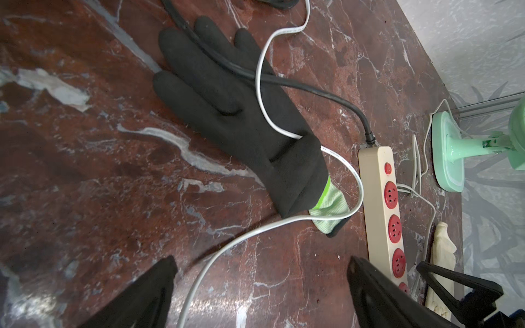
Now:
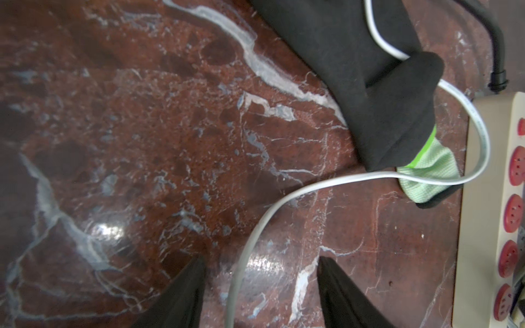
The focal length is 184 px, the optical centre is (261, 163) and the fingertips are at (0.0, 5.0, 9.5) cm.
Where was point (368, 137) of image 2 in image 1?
[278, 195]
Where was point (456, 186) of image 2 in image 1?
[346, 218]
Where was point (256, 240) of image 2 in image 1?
[197, 288]
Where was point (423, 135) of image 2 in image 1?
[320, 185]
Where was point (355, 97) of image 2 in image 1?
[264, 170]
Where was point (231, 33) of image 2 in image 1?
[171, 140]
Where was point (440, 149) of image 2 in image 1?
[335, 192]
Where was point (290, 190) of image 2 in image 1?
[224, 244]
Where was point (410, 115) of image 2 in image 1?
[303, 178]
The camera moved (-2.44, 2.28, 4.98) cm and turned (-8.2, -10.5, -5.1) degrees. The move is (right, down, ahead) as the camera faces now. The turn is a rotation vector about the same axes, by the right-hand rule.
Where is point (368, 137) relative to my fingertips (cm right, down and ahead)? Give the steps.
Match in image 1: (278, 195)
Lens distortion: small
Without the rotation = (278, 195) rotated by (8.2, 10.5, 5.1) degrees = (311, 172)
Parallax in x = 311 - 368 = -57 px
Pixels from centre = 311 - 261 = 50 px
Depth = (focal length * move right - pixels from centre * move ahead) / parallax = (184 * (-2.44) - 50 * 4.98) / (-57) = (-448.96 - 249) / (-57) = -697.96 / (-57) = 12.2 cm
Right of the camera = (x - centre x) * depth / focal length = (368 - 261) * 12.2 / 184 = 7.1 cm
Down from the camera = (y - centre y) * depth / focal length = (137 - 163) * 12.2 / 184 = -1.7 cm
Offset = (right, down, depth) - fingertips = (7.1, -1.7, 12.2) - (0.0, 5.0, 9.5) = (7.1, -6.7, 2.7) cm
Would closing now pinch that exact spot? no
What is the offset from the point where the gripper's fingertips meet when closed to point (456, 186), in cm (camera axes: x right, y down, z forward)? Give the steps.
Match in image 1: (346, 218)
Lens distortion: small
Without the rotation = (346, 218) rotated by (8.2, 10.5, 5.1) degrees = (382, 204)
Parallax in x = 382 - 456 = -74 px
Pixels from centre = 382 - 261 = 121 px
Depth = (focal length * move right - pixels from centre * move ahead) / parallax = (184 * (-2.44) - 121 * 4.98) / (-74) = (-448.96 - 602.58) / (-74) = -1051.54 / (-74) = 14.2 cm
Right of the camera = (x - centre x) * depth / focal length = (456 - 261) * 14.2 / 184 = 15.0 cm
Down from the camera = (y - centre y) * depth / focal length = (186 - 163) * 14.2 / 184 = 1.8 cm
Offset = (right, down, depth) - fingertips = (15.0, 1.8, 14.2) - (0.0, 5.0, 9.5) = (15.0, -3.2, 4.7) cm
Would closing now pinch that exact spot? no
